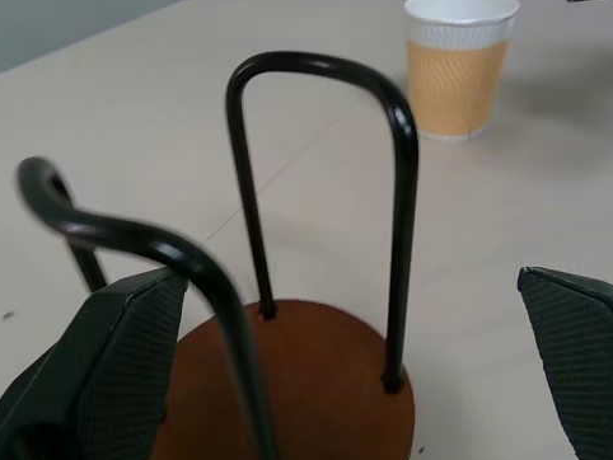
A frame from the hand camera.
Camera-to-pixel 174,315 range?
~9 centimeters
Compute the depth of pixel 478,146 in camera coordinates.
~35 centimeters
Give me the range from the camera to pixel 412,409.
~18 centimeters
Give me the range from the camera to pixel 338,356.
~21 centimeters
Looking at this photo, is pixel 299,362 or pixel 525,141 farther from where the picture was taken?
Pixel 525,141
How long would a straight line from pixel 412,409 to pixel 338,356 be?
~4 centimeters
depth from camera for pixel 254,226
~19 centimeters
